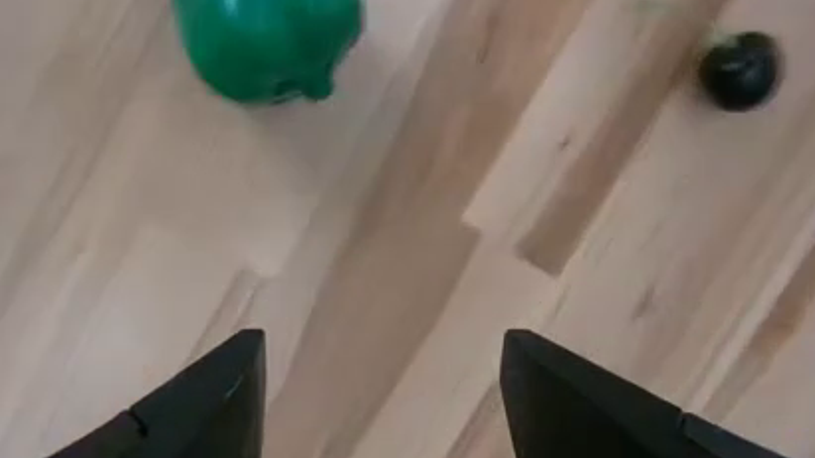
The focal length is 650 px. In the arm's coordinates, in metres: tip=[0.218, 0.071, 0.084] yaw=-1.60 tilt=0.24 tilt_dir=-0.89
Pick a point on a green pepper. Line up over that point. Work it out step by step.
Green pepper: at (260, 18)
Going straight down, the gripper lands at: (310, 248)
Offset right in the image ≈ -0.018 m
Offset up in the image ≈ 0.065 m
Image right, in the arm's axes = (cos(yaw), sin(yaw)) = (cos(-1.60), sin(-1.60)) = (-0.029, -1.000)
Image up, in the arm's axes = (-sin(yaw), cos(yaw)) = (1.000, -0.029)
Move = offset right * image right + offset up * image up = -0.018 * (-0.029, -1.000) + 0.065 * (1.000, -0.029) = (0.066, 0.016) m
New position = tip + move = (0.218, 0.071) + (0.066, 0.016) = (0.284, 0.087) m
Length of the move = sqrt(0.066^2 + 0.016^2) = 0.068 m
Lined up to begin with (within 0.02 m)? 0.068 >= 0.02, so no
